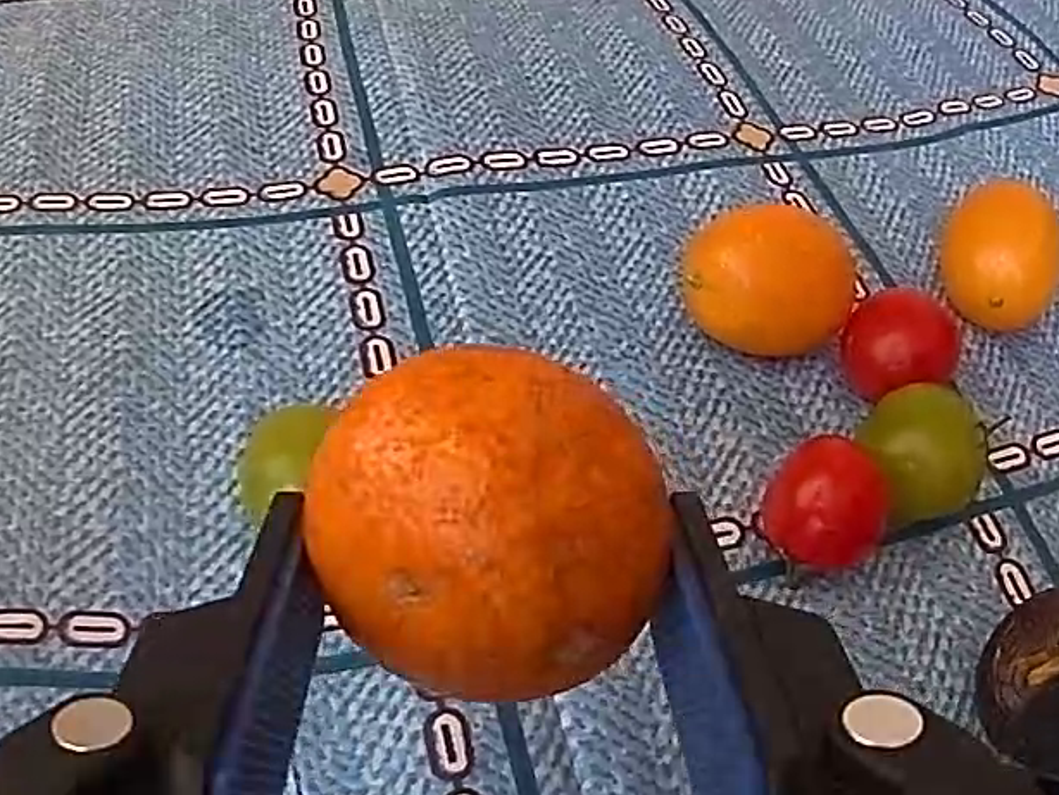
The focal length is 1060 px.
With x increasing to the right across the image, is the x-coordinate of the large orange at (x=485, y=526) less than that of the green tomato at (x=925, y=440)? yes
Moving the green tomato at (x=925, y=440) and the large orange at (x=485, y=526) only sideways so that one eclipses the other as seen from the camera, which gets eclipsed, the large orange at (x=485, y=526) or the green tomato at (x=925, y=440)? the green tomato
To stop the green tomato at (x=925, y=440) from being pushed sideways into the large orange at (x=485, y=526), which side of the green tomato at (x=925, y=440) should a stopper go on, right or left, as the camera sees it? left
